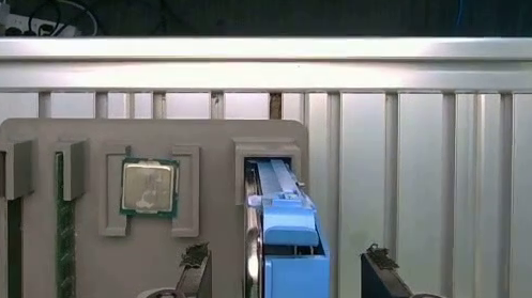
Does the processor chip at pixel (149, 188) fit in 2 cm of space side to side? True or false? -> False.
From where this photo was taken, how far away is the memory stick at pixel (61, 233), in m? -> 0.263 m, roughly.
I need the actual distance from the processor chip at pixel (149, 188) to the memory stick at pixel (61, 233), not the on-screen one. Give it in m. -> Best guess: 0.060 m.
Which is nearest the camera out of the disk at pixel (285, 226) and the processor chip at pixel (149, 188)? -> Looks like the disk.
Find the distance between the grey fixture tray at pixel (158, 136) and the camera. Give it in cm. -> Its depth is about 28.1 cm.
